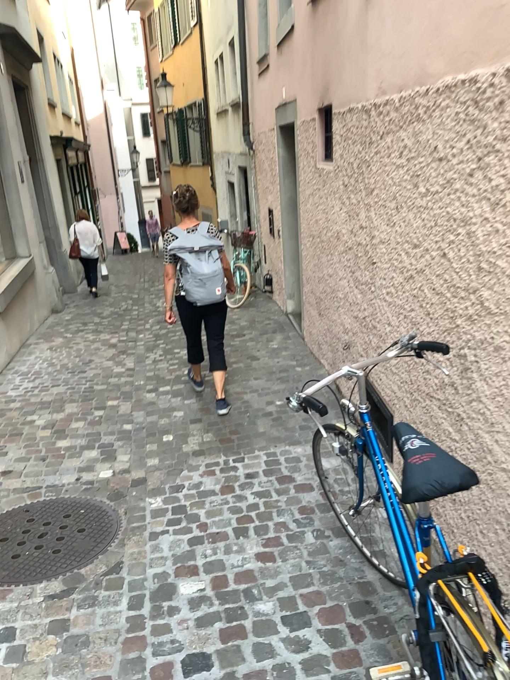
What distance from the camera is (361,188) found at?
311 centimetres

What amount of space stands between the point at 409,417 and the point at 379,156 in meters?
1.25

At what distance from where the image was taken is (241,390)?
4488mm

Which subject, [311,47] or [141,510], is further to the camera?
[311,47]

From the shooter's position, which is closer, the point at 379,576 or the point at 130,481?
the point at 379,576

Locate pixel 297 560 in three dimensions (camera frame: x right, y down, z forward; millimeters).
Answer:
(182, 952, 2365)

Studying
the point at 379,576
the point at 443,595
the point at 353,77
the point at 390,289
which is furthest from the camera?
the point at 353,77

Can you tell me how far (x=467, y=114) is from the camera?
173cm

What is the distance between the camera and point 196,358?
4207 mm

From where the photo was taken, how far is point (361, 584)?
2.20 m

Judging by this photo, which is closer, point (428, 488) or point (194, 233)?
point (428, 488)

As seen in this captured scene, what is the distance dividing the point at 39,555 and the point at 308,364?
291cm

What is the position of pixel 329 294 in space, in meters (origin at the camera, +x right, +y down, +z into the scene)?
(0.55, -0.27, 4.09)

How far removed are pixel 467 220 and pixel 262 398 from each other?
2691 mm

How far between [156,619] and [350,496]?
85cm

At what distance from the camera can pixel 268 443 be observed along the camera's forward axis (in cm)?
354

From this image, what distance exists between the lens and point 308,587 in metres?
2.20

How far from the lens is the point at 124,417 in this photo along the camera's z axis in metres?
4.14

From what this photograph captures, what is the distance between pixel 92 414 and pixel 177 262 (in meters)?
1.35

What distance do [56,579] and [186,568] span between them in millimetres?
537

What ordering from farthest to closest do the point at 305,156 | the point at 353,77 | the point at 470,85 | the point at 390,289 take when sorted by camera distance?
the point at 305,156
the point at 353,77
the point at 390,289
the point at 470,85

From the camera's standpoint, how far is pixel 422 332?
7.52 ft

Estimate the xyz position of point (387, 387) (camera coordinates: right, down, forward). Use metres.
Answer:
(0.69, 0.28, 2.91)
